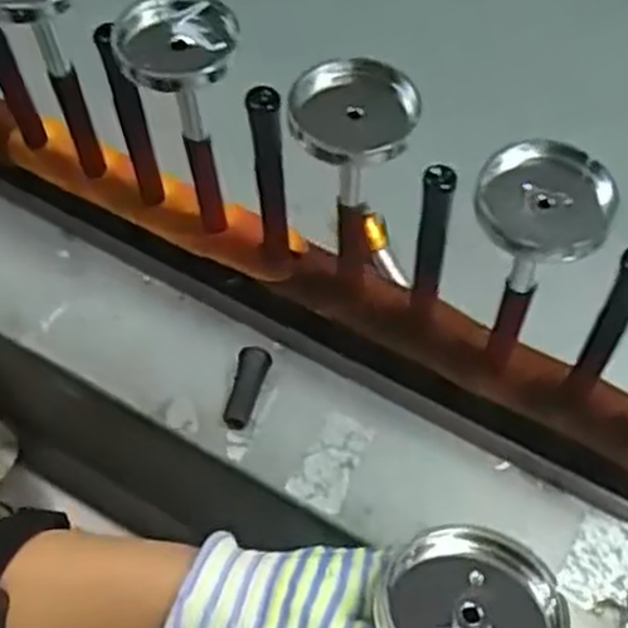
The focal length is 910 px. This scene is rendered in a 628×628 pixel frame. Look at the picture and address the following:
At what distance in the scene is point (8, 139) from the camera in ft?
2.154

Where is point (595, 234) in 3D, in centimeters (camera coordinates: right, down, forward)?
(12.7, -3.6, 40.2)

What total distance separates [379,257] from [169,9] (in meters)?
0.212

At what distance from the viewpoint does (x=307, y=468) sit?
0.546m

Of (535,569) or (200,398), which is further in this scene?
(200,398)

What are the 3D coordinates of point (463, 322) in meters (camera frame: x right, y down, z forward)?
(0.094, 0.006, 0.561)

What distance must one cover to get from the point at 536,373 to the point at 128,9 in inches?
12.50

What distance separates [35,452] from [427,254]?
382mm

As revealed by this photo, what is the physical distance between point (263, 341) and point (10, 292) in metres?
0.186

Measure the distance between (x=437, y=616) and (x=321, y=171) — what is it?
0.386m

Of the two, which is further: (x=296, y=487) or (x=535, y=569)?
(x=296, y=487)

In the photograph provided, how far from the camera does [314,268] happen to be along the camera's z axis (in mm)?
603

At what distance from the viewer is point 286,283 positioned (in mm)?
597

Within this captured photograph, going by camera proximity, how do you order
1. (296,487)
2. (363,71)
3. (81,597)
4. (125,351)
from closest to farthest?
(81,597), (363,71), (296,487), (125,351)

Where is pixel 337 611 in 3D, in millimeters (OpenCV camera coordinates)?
(9, 104, 316)

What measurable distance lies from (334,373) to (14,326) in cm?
21.8

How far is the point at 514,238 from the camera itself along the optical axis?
0.407m

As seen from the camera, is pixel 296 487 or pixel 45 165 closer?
pixel 296 487

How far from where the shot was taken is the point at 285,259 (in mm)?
604

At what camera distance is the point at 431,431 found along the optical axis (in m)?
0.559

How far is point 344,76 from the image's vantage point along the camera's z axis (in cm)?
47.5

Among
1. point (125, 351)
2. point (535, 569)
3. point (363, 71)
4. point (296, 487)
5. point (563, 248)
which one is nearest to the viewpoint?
point (535, 569)

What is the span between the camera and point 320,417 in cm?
56.7
